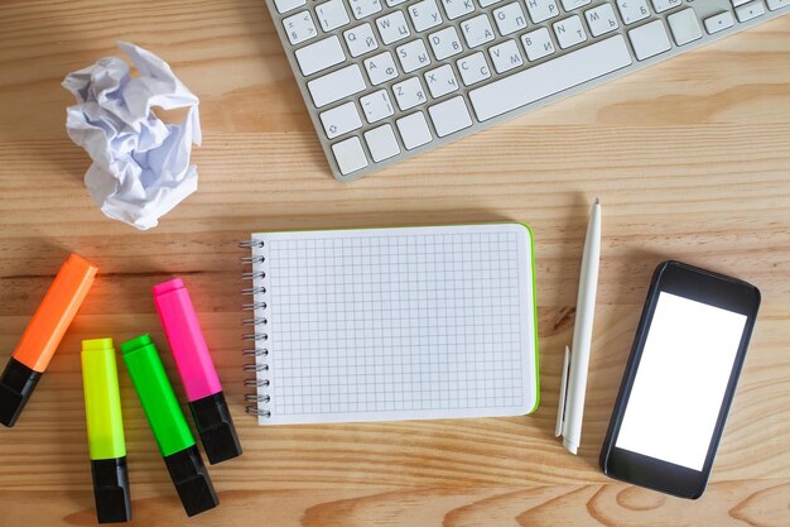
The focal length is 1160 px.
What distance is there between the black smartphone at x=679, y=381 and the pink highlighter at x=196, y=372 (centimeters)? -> 25.9cm
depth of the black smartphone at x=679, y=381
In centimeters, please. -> 62.6cm
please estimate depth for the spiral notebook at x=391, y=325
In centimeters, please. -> 62.9cm
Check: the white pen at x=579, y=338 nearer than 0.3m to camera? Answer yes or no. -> no
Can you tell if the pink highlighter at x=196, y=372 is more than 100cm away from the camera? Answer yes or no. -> no
